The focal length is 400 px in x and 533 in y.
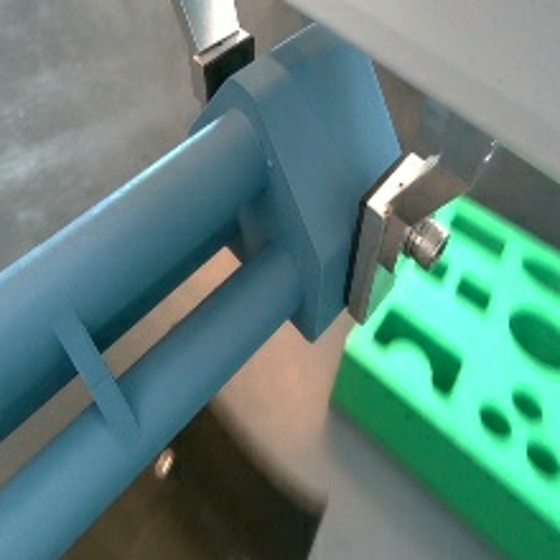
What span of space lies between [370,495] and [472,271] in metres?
0.181

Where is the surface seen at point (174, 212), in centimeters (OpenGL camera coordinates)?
(-2.8, 1.3, -10.4)

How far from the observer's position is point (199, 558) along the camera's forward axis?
9.10 inches

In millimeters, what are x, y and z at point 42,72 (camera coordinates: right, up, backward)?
(-222, 145, -369)

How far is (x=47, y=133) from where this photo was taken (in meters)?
0.364

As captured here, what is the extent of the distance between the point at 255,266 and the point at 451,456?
0.667 ft

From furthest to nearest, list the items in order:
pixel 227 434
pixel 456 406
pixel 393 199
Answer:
1. pixel 456 406
2. pixel 227 434
3. pixel 393 199

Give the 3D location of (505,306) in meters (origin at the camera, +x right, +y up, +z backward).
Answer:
(0.191, -0.017, -0.336)

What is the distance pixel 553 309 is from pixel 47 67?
48.6cm

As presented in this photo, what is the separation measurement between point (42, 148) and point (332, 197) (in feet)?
1.120

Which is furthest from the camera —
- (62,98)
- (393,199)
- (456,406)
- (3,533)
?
(62,98)

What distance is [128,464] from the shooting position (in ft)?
0.324

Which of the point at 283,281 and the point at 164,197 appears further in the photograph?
the point at 283,281

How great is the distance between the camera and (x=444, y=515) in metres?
0.275

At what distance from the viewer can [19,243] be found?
33.8 cm

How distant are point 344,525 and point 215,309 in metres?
0.197

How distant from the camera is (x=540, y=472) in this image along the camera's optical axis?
26.6 cm

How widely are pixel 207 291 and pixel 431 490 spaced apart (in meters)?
0.223

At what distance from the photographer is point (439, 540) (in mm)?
264

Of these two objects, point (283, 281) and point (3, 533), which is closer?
point (3, 533)

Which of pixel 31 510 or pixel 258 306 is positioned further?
pixel 258 306

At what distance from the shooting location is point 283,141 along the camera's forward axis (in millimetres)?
114

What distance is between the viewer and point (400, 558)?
0.834 ft
